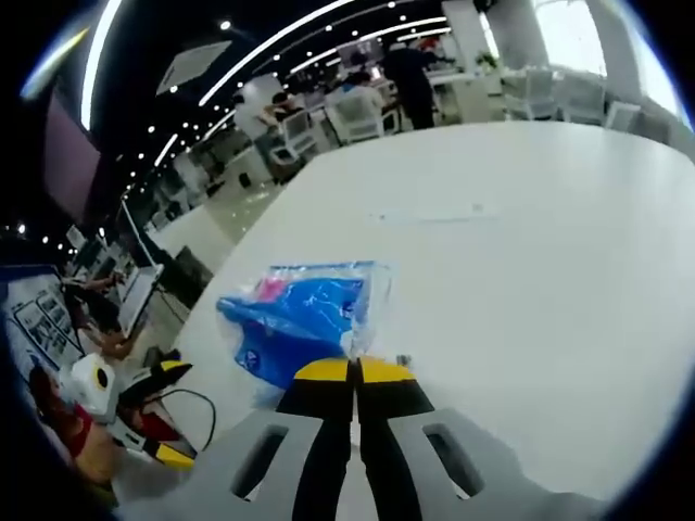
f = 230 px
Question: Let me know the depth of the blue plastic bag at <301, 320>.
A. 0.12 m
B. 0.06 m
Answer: A

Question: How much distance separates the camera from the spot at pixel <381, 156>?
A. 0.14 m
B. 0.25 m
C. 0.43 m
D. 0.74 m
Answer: D

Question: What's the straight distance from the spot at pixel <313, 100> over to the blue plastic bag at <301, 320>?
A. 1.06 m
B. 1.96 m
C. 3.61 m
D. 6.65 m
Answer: C

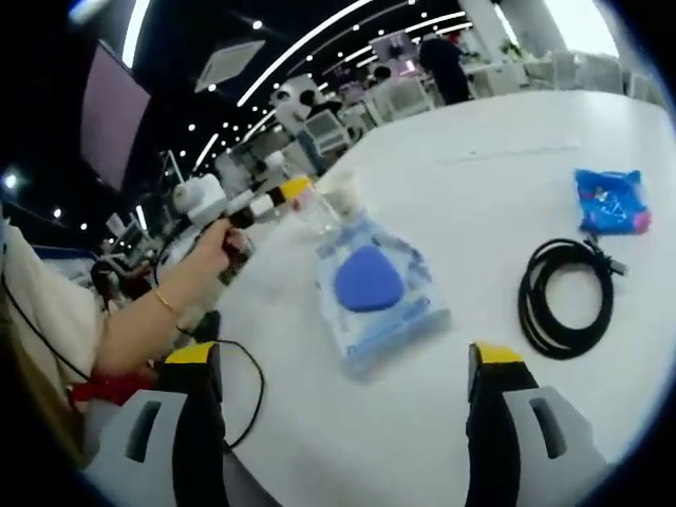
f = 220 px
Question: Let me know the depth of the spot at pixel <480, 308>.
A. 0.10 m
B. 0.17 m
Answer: B

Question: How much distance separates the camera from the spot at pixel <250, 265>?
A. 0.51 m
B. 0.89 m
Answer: A

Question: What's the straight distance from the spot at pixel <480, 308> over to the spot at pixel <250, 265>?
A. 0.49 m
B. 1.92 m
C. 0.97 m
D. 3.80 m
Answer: A

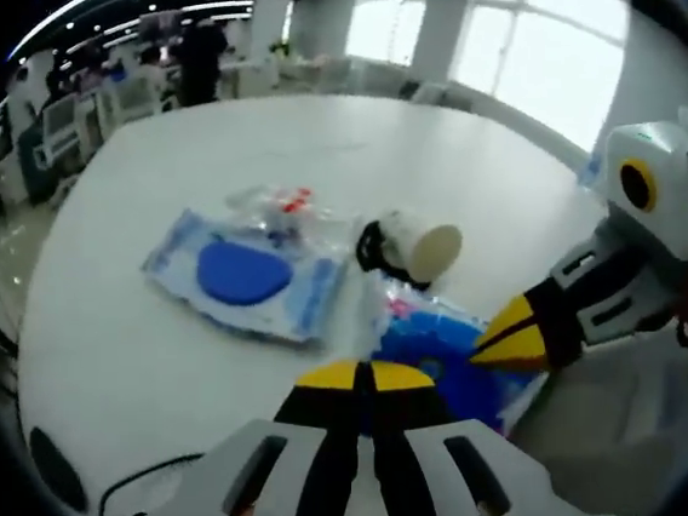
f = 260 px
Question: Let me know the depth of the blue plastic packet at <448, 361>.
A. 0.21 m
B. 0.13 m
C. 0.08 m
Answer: B

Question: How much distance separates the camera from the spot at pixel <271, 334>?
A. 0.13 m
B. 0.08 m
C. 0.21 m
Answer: C

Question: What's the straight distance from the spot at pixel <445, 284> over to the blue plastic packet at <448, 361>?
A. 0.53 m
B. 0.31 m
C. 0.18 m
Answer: C

